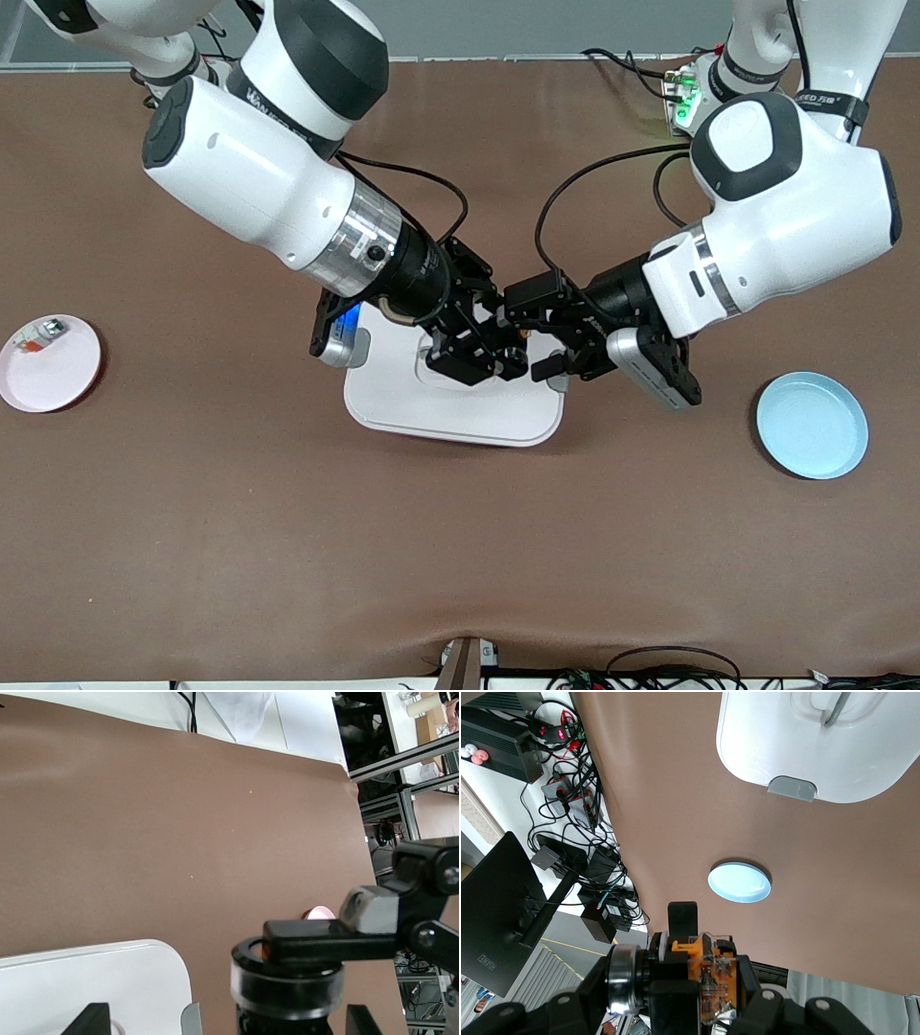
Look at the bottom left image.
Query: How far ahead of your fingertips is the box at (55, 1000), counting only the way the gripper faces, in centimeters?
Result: 20.1 centimeters
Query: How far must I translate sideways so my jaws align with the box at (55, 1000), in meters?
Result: 0.175 meters to the left
